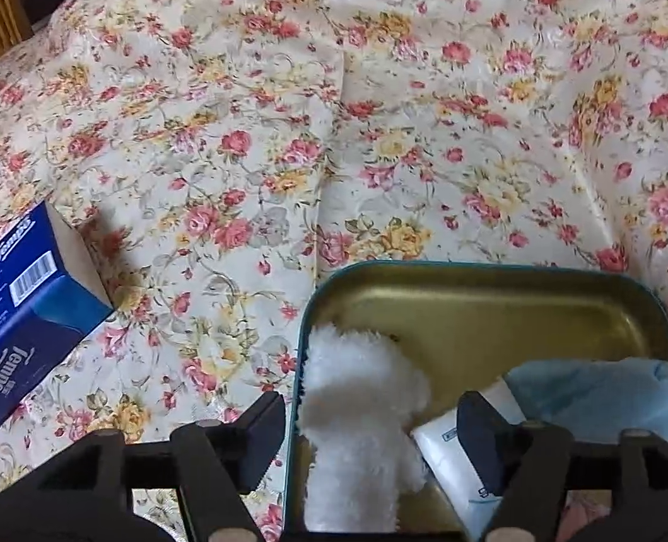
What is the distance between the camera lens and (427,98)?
37.8 cm

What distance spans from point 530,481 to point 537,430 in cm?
2.2

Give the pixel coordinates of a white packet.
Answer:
[449, 449]

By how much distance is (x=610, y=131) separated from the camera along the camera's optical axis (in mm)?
282

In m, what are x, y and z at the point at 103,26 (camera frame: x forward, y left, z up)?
(0.430, 0.263, 0.273)

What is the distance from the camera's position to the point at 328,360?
20.9 centimetres

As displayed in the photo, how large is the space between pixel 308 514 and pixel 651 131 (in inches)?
11.83

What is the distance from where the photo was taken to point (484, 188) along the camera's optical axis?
315 mm

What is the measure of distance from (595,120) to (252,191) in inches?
10.25

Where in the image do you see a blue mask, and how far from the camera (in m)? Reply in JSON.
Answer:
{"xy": [609, 392], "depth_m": 0.185}

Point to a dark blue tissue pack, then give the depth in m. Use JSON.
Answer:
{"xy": [11, 323], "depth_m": 0.249}

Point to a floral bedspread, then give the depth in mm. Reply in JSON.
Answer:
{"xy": [433, 71], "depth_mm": 396}

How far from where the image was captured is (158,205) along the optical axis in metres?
0.35

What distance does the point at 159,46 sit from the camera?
1.408ft

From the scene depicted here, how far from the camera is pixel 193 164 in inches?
14.31

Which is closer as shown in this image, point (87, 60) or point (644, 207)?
point (644, 207)

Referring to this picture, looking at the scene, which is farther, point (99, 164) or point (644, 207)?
point (99, 164)

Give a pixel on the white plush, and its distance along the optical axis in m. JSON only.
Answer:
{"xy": [357, 418], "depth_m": 0.186}

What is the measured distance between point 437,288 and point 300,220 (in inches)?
4.17

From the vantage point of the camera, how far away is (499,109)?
0.37 meters

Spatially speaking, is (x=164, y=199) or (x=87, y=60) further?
(x=87, y=60)

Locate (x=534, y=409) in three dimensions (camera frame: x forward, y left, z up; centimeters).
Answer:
(20.9, -9.8, -6.8)

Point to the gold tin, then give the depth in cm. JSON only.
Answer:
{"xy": [471, 311], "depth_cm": 25.7}
